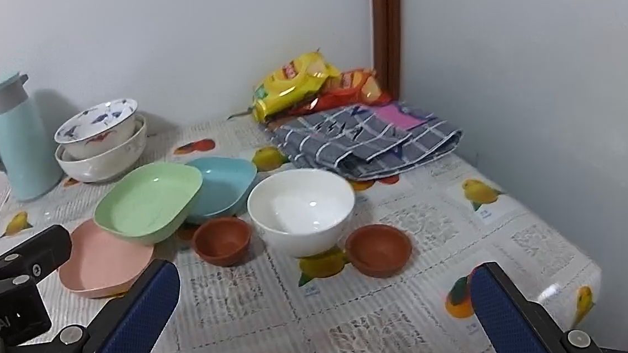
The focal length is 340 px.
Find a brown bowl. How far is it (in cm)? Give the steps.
Position in the image: (221, 241)
Endpoints: (192, 235), (248, 245)
Size in the image = √((248 - 192)² + (245 - 235)²) = 57 px
Physical size ≈ 6.8 cm
Distance = focal length × physical size / size in the image = 340 × 6.8 / 57 = 40.6 cm
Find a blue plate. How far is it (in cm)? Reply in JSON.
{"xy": [227, 183], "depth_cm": 50.8}
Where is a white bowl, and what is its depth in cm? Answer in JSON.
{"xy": [301, 211], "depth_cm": 43.6}
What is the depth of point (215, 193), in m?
0.489
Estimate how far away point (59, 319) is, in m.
0.288
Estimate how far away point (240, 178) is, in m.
0.513
